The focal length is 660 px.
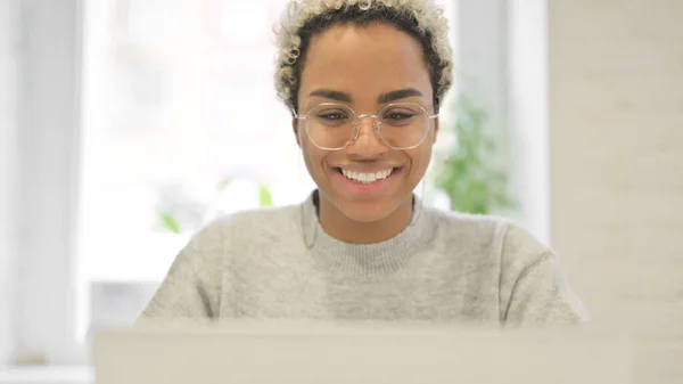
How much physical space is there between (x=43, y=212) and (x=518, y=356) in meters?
1.95

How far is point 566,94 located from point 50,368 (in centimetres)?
172

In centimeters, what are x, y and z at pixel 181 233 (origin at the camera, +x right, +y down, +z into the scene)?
(-52, 13, 213)

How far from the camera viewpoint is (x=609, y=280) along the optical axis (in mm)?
1792

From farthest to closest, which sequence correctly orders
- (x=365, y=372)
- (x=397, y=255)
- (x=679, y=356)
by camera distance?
(x=679, y=356), (x=397, y=255), (x=365, y=372)

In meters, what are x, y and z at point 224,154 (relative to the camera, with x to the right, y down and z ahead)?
(-0.39, -0.12, 2.18)

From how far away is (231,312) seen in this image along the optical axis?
104 centimetres

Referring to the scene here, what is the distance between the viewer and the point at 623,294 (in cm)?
179

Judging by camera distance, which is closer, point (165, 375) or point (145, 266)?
point (165, 375)

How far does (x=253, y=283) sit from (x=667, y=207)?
1251 millimetres

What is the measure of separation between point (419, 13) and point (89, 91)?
149cm

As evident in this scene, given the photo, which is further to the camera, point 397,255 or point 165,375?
point 397,255

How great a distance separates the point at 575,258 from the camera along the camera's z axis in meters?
1.79

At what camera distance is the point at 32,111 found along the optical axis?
204 centimetres

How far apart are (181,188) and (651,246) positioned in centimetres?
143

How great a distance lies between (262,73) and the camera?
7.24 feet

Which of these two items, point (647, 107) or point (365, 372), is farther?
point (647, 107)

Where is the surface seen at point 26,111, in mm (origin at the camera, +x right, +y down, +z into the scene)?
(-975, -250, 2037)

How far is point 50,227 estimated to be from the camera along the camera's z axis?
2047mm

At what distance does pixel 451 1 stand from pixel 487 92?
318 mm

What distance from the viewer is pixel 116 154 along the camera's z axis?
7.17 ft

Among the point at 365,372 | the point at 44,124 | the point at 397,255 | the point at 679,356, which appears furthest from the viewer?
the point at 44,124

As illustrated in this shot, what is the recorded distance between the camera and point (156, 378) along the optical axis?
1.29 ft
